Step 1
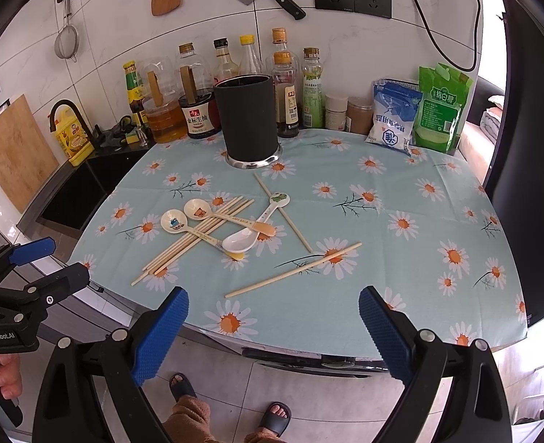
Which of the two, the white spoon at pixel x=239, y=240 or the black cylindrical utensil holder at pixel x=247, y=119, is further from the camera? Farther: the black cylindrical utensil holder
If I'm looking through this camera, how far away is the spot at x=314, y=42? 386 millimetres or so.
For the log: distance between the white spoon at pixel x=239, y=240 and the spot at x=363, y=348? approx 211 millimetres
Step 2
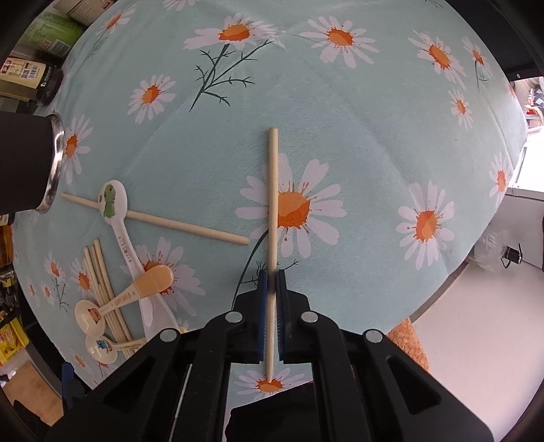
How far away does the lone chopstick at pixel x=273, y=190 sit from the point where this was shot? Maybe 119 millimetres.
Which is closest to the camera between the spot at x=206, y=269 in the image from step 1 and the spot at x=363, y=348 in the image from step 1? That would be the spot at x=363, y=348 in the image from step 1.
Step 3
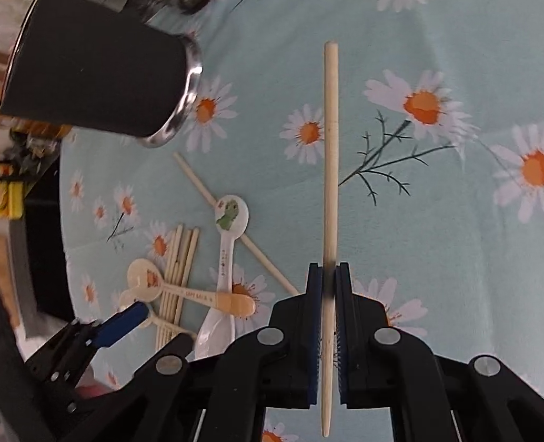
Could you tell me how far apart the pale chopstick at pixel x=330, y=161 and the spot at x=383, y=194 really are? 73 millimetres or so.
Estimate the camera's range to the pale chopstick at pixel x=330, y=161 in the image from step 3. Estimated at 120 millimetres.
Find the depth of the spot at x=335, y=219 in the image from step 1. It's about 324 millimetres away.
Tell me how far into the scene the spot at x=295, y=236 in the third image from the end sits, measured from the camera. Around 312 millimetres.
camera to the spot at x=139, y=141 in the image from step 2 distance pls About 117 millimetres.
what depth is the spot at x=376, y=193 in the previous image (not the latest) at It's roughly 117 millimetres from the lens.
